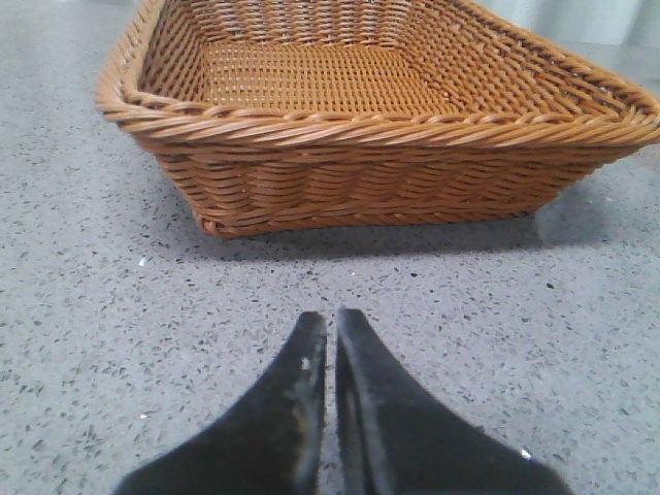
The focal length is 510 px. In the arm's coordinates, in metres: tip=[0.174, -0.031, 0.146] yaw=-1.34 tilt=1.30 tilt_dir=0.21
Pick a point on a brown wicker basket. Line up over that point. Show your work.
Brown wicker basket: at (371, 175)
Where the gripper would land: (308, 469)
Error right in the picture ≈ 0.019 m
Error up in the picture ≈ 0.106 m
Picture right, in the arm's axes = (cos(yaw), sin(yaw)) = (cos(-1.34), sin(-1.34)) = (0.229, -0.973)
Picture up, in the arm's axes = (-sin(yaw), cos(yaw)) = (0.973, 0.229)
Move = error right · picture right + error up · picture up = 0.019 · (0.229, -0.973) + 0.106 · (0.973, 0.229) = (0.107, 0.006) m
Goal = tip + move = (0.174, -0.031) + (0.107, 0.006) = (0.281, -0.025) m
Distance to move = √(0.107² + 0.006²) = 0.107 m
Lined up already (within 0.02 m)? 0.107 ≥ 0.02, so no
